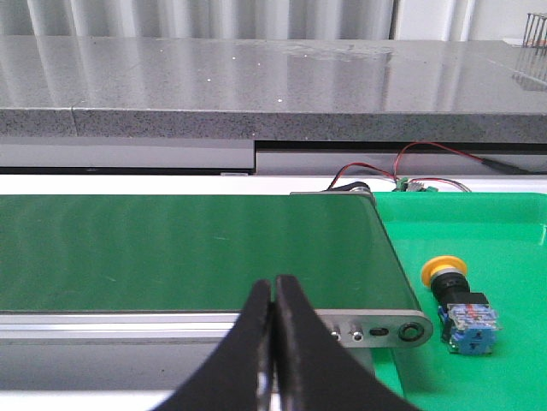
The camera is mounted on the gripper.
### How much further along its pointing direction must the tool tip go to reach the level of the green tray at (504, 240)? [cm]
30.6 cm

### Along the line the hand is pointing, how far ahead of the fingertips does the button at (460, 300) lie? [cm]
17.8 cm

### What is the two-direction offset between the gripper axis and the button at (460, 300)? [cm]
Right by 14.0 cm, then down by 11.7 cm

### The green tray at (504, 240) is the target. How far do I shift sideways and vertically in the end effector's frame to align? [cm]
Right by 24.1 cm, then down by 13.0 cm

